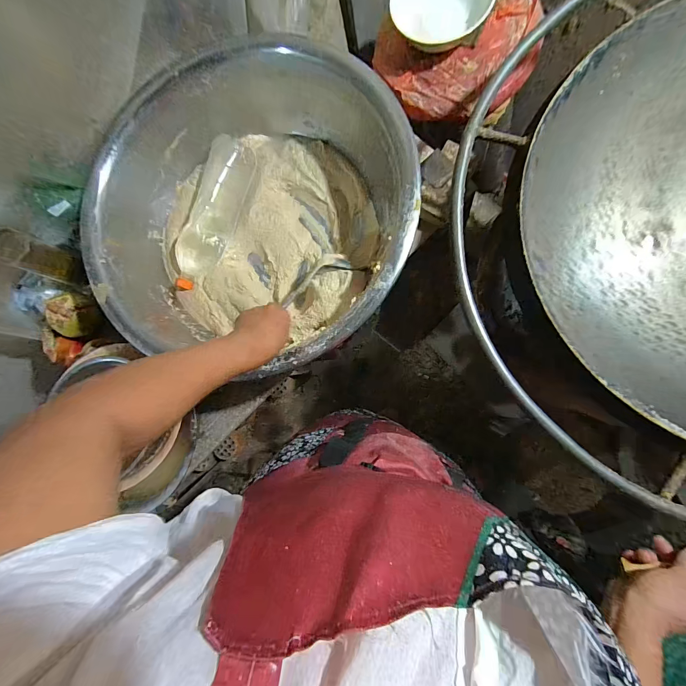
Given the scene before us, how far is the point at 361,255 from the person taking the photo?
2.242ft

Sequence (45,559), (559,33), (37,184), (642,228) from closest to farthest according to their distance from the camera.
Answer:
(45,559) → (642,228) → (37,184) → (559,33)

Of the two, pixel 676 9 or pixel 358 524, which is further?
pixel 676 9

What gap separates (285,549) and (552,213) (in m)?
0.51

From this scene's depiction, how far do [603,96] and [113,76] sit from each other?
790 millimetres

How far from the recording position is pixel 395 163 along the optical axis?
21.39 inches

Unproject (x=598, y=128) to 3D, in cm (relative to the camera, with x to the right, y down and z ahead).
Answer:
(35.4, -29.6, 45.4)

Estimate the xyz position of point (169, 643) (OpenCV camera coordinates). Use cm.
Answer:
(-6.4, 11.0, 12.0)

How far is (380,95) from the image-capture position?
525 millimetres

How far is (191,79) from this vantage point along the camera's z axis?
62.6 cm

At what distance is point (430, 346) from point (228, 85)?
3.204ft

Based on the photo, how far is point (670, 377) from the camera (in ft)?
1.33

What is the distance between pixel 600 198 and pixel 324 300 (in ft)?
1.43

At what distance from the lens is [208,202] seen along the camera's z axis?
0.68m

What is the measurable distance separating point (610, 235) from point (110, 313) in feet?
2.59

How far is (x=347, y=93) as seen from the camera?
1.942ft

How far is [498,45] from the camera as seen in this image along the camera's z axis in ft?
2.05

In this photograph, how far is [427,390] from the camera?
128.6cm

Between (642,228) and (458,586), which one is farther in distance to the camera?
(642,228)

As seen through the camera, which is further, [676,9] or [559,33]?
[559,33]

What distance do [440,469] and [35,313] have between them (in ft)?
3.27

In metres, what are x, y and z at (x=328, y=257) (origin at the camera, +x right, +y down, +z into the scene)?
(-0.027, -0.160, 0.615)

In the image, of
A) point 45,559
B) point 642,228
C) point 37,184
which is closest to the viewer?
point 45,559
